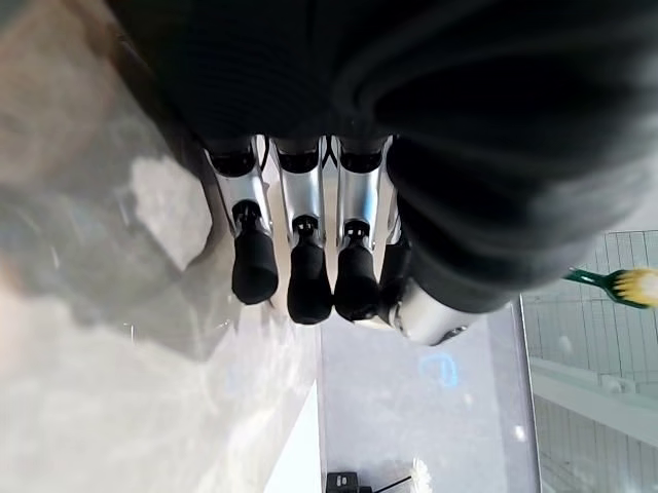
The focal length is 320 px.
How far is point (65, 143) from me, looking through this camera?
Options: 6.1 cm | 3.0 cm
6.1 cm
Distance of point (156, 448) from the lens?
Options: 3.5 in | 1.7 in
3.5 in
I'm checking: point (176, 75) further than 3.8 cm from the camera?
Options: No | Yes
Yes
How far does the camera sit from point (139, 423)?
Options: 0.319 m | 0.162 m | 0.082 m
0.082 m
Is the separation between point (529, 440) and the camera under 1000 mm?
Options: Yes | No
Yes
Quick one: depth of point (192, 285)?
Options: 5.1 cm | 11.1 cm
11.1 cm
